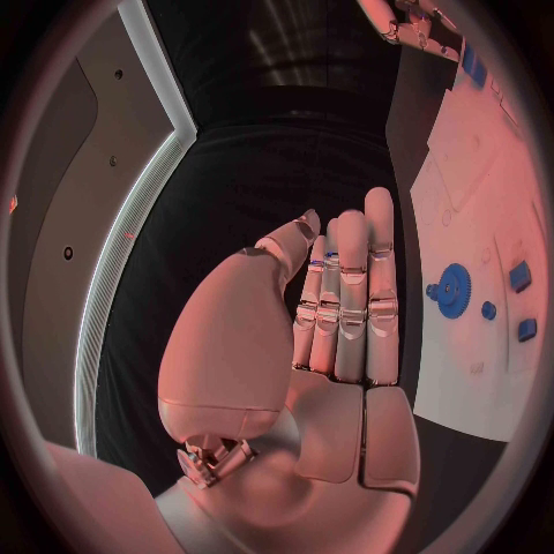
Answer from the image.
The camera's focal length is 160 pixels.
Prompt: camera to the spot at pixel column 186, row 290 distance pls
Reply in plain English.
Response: The spot at pixel column 186, row 290 sits about 791 mm away.

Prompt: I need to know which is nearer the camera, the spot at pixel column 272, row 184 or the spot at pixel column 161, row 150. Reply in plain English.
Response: I'd say the spot at pixel column 272, row 184.

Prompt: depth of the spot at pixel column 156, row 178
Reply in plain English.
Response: Roughly 1220 mm.

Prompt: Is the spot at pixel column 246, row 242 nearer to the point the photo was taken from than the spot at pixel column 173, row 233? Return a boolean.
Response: True

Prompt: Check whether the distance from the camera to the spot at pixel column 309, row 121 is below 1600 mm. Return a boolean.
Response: True

